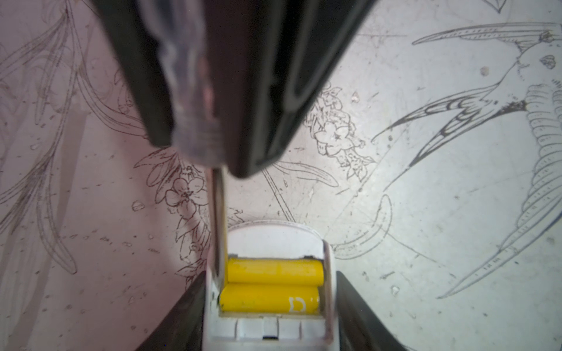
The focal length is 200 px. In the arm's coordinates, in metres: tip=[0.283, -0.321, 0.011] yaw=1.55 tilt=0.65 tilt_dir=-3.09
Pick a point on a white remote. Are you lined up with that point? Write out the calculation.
White remote: at (273, 240)
Going straight down, the gripper lands at: (268, 285)
Offset right in the picture ≈ 0.004 m
Offset up in the picture ≈ 0.021 m
Picture right, in the arm's axes = (cos(yaw), sin(yaw)) = (cos(1.55), sin(1.55)) = (0.021, 1.000)
Picture up, in the arm's axes = (-sin(yaw), cos(yaw)) = (-1.000, 0.021)
Move = offset right × picture right + offset up × picture up = 0.004 × (0.021, 1.000) + 0.021 × (-1.000, 0.021) = (-0.021, 0.004) m
New position = tip + move = (0.283, -0.321) + (-0.021, 0.004) = (0.262, -0.317) m
Length of the move = √((-0.021)² + 0.004²) = 0.021 m
Lined up (within 0.02 m)? 0.021 ≥ 0.02, so no
